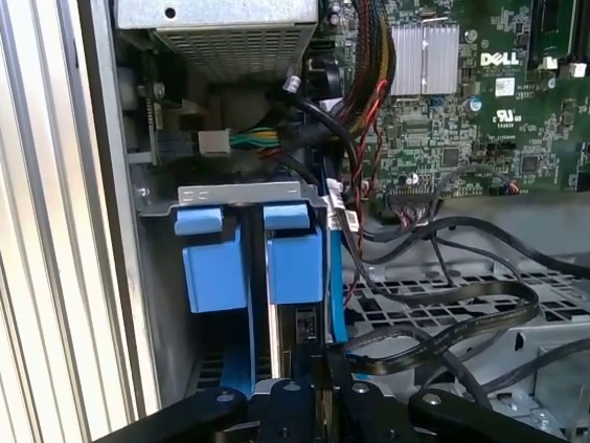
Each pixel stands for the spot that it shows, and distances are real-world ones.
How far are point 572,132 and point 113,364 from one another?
384 millimetres

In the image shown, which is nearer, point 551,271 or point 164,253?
point 164,253

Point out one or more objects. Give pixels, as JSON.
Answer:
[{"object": "blue wire", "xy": [338, 291]}]

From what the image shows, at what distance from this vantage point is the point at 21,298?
299 mm

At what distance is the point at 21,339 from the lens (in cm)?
30.4

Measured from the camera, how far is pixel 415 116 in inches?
11.32

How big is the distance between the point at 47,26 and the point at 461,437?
1.053 feet

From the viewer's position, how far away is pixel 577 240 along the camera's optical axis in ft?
1.086

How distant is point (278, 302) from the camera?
158mm

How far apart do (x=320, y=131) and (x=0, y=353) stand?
29.2cm

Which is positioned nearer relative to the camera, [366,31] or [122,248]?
[122,248]

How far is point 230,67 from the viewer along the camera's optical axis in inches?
8.11

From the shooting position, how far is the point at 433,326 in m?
0.248

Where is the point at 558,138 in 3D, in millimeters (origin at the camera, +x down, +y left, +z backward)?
(-59, -189, -302)

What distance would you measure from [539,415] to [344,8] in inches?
10.49

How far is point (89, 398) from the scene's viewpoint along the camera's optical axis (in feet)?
1.037

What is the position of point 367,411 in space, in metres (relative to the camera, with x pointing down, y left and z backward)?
(0.043, -0.016, -0.092)

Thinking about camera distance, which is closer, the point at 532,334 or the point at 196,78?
the point at 196,78
